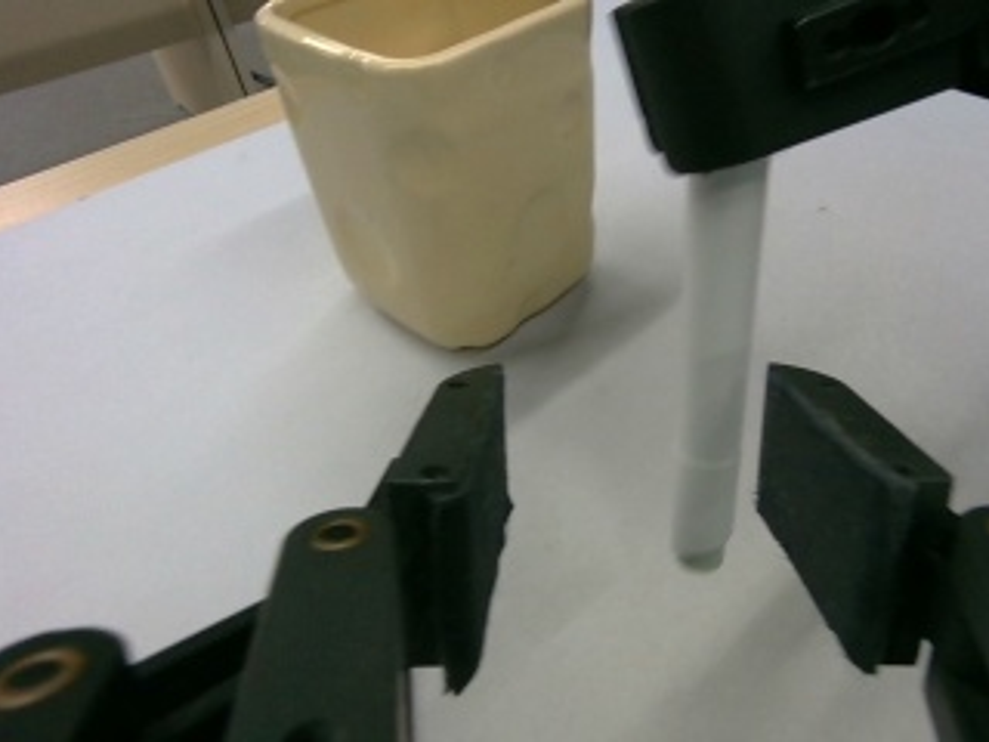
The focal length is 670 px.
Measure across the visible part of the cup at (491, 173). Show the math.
Real size ≈ 9.5 cm
Edges: (310, 173), (591, 173)
Apparent size = 591 - 310 = 281 px
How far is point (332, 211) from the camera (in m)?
0.237
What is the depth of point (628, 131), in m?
0.376
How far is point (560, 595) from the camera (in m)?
0.192
